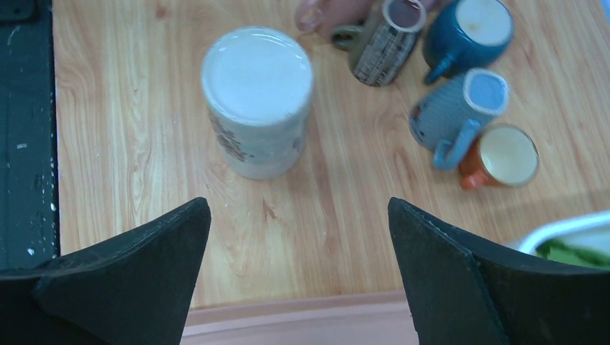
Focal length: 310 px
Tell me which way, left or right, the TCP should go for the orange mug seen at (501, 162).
right
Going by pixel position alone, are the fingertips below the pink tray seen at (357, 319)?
no
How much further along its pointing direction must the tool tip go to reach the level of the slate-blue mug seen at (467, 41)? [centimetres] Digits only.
23
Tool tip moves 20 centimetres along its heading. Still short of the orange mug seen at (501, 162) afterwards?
no
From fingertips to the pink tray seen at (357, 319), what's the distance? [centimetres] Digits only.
20
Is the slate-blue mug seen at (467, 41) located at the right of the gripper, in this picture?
yes
